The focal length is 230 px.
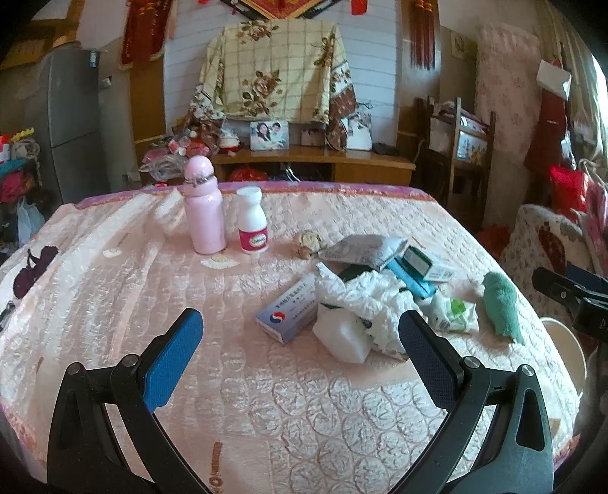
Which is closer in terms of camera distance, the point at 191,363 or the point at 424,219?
the point at 191,363

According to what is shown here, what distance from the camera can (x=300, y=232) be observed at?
383mm

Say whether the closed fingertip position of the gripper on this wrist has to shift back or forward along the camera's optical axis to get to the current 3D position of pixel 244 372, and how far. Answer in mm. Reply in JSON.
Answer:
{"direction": "forward", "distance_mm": 84}

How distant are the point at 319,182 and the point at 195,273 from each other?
51.0 cm

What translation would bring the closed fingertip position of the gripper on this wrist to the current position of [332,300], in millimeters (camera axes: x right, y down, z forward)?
(29, 12, 76)

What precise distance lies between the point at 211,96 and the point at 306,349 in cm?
151.1

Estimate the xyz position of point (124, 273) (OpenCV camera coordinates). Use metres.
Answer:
(-0.312, 0.046, 0.329)

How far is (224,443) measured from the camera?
14.7 centimetres

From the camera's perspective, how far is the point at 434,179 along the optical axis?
132.6 cm

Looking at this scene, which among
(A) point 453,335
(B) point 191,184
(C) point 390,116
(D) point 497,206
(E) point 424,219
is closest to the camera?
(A) point 453,335

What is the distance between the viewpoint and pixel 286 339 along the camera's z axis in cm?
24.1

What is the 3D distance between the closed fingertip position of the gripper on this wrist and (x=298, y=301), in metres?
0.149

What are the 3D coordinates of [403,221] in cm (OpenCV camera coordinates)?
(24.3, -6.2, 51.3)

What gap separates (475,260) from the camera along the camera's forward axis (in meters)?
0.385

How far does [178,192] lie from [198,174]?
0.366 metres

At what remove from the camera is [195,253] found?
388 millimetres

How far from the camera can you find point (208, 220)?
0.355 metres

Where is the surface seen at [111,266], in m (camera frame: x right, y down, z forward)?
(-0.366, 0.036, 0.342)

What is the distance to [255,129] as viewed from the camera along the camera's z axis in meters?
1.369

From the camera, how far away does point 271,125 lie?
1.371 metres

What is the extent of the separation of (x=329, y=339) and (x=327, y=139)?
139.4 centimetres

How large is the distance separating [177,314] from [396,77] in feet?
6.115

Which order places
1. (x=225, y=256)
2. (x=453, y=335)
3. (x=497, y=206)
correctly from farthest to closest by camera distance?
(x=497, y=206), (x=225, y=256), (x=453, y=335)

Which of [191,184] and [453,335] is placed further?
[191,184]

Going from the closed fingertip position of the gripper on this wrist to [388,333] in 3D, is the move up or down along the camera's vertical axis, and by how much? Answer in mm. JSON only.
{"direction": "down", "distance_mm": 43}

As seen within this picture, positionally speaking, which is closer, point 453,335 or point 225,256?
point 453,335

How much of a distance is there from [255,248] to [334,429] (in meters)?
0.294
